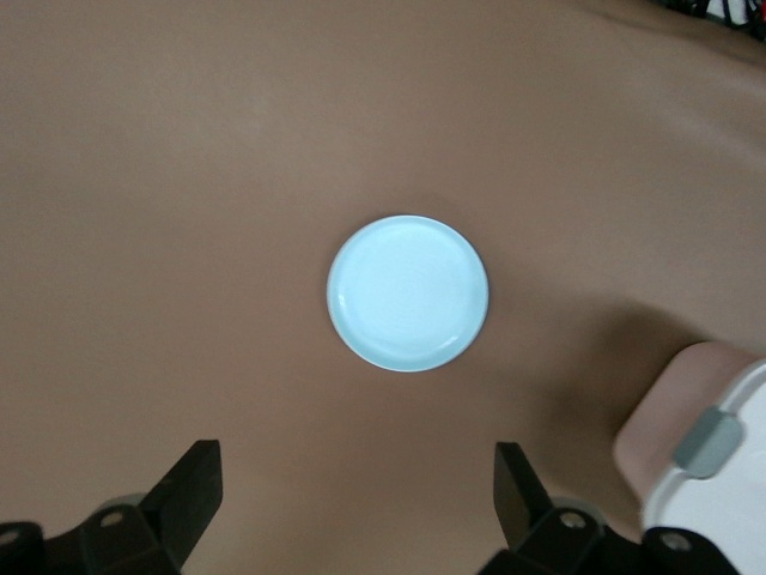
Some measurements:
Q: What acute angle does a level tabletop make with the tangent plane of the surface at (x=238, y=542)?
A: About 0°.
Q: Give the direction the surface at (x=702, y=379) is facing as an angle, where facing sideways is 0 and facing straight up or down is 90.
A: About 10°.
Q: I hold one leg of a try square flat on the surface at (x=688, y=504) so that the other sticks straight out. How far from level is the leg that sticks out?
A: About 89°.
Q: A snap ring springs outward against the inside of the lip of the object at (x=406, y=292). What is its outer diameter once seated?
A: About 0.173 m.
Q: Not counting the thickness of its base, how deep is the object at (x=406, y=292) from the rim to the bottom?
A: About 0.011 m.
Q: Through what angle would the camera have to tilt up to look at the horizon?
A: About 81°.
